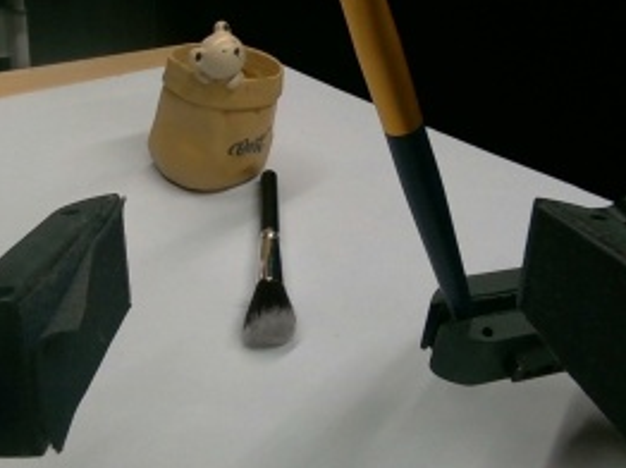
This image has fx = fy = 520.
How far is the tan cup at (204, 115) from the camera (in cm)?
32.7
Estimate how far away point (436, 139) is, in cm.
49.6
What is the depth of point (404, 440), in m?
0.214
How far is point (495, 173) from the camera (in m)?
0.453
